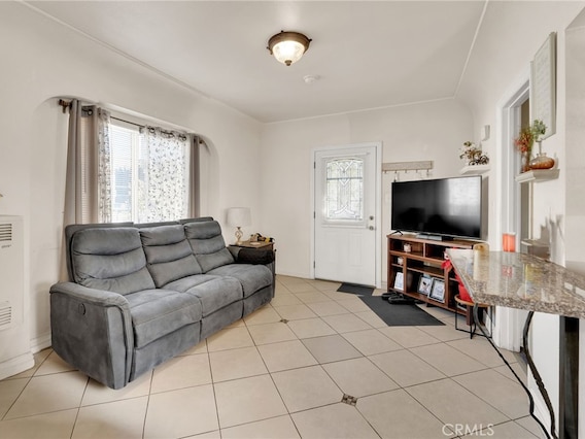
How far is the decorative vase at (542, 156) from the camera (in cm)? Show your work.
Opposite edges: (540, 140), (540, 169)
Actual span ≈ 14.9 cm
Span in pixels = 169 − 140 = 29 px
Focal length ≈ 290 px
Distance from the camera = focal length × actual span / span in pixels = 290 × 14.9 / 29 = 149.0 cm
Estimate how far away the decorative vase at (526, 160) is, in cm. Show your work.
Opposite edges: (526, 151), (525, 171)
Actual span ≈ 13.8 cm
Span in pixels = √((526 − 525)² + (171 − 151)²) = 20 px
Distance from the camera = focal length × actual span / span in pixels = 290 × 13.8 / 20 = 200.1 cm
